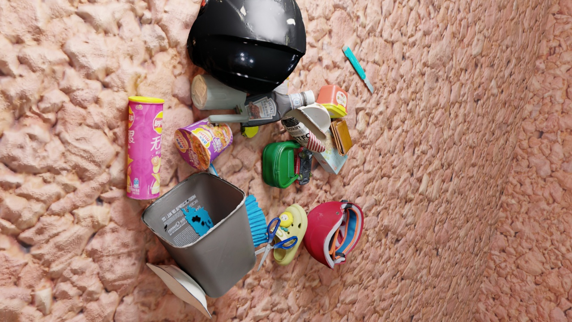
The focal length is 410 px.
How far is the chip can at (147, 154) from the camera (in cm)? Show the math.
Opposite edges: (146, 96), (143, 199)
True size across the line of sight ≈ 21.8 cm
Apparent size = √((146 - 143)² + (199 - 96)²) = 103 px
Depth = focal length × true size / apparent size = 410 × 21.8 / 103 = 86.8 cm
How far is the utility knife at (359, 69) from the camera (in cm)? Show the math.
Opposite edges: (343, 46), (373, 92)
True size across the line of sight ≈ 17.7 cm
Apparent size = √((373 - 343)² + (92 - 46)²) = 55 px
Depth = focal length × true size / apparent size = 410 × 17.7 / 55 = 131.9 cm
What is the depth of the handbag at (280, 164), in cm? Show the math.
Opposite edges: (281, 141), (280, 188)
True size across the line of sight ≈ 13.1 cm
Apparent size = √((281 - 280)² + (188 - 141)²) = 47 px
Depth = focal length × true size / apparent size = 410 × 13.1 / 47 = 114.3 cm
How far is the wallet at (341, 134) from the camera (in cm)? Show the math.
Opposite edges: (335, 119), (346, 153)
True size across the line of sight ≈ 11.2 cm
Apparent size = √((346 - 335)² + (153 - 119)²) = 36 px
Depth = focal length × true size / apparent size = 410 × 11.2 / 36 = 127.6 cm
